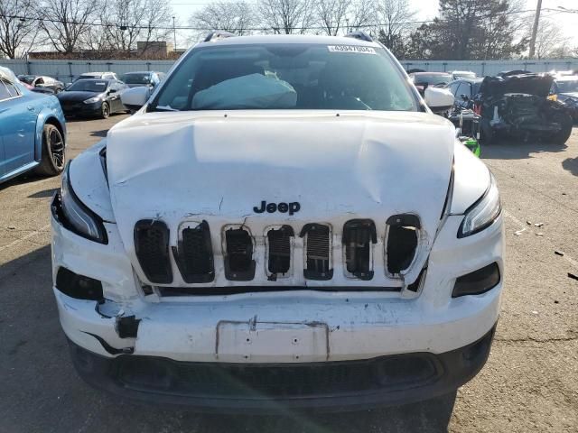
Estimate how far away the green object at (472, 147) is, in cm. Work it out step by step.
Edges: (463, 140), (480, 156)
Physical span ~ 27.9 cm
Apparent span = sqrt((480 - 463)**2 + (156 - 140)**2) = 23 px
Focal length ~ 470 px
Distance = focal length * physical span / apparent span = 470 * 27.9 / 23 = 570.1 cm
